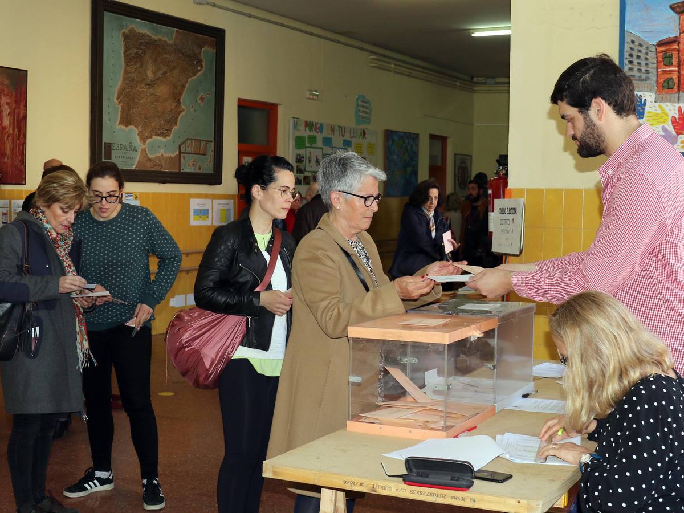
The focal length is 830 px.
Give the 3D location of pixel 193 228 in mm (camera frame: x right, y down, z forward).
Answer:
(-1748, -332, 9714)

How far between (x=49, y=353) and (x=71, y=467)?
144 cm

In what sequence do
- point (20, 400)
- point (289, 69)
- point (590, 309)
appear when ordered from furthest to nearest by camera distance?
point (289, 69) > point (20, 400) > point (590, 309)

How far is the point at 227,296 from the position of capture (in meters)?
3.27

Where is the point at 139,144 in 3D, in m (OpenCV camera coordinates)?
(-2.18, -1.21, 8.90)

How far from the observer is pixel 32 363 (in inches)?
140

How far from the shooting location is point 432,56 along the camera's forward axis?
14.2m

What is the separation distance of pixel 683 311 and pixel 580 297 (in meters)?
0.39

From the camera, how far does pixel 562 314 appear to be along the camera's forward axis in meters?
2.24

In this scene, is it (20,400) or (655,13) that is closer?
(20,400)

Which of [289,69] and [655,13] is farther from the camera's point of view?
[289,69]

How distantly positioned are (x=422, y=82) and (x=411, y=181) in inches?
73.3

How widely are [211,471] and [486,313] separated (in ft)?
8.00

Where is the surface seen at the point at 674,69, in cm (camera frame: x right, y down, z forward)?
(185, -104, 465)

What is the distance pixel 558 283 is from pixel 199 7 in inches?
307

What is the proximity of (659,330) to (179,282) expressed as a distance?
7.66 meters

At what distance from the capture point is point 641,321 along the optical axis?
2.47 metres

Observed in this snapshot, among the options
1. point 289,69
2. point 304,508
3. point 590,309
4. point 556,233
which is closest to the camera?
point 590,309

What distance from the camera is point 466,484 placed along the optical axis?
2.01 meters

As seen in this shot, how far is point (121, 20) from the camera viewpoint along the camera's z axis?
8484mm

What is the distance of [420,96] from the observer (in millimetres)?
14745

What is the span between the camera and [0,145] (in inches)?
290

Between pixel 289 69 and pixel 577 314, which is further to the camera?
pixel 289 69
